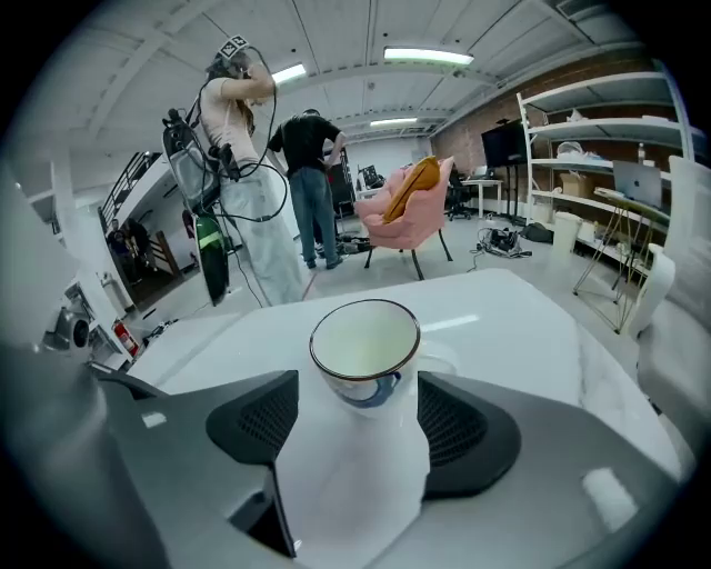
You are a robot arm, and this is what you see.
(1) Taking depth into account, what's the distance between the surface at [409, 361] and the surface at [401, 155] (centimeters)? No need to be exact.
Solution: Measured in 3D, the distance from the surface at [409, 361] to the surface at [401, 155] is 610 cm.
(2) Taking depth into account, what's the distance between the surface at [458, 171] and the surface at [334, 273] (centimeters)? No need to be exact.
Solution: Measured in 3D, the distance from the surface at [458, 171] to the surface at [334, 273] is 472 cm.
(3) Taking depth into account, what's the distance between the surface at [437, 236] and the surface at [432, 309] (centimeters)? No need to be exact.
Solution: Measured in 3D, the distance from the surface at [437, 236] to the surface at [432, 309] is 216 cm.
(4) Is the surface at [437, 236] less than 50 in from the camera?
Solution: Nope
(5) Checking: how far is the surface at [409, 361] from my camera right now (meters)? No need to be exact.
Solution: The surface at [409, 361] is at a depth of 0.09 m.
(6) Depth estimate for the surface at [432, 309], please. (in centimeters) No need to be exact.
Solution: Measured from the camera, the surface at [432, 309] is 26 cm away.
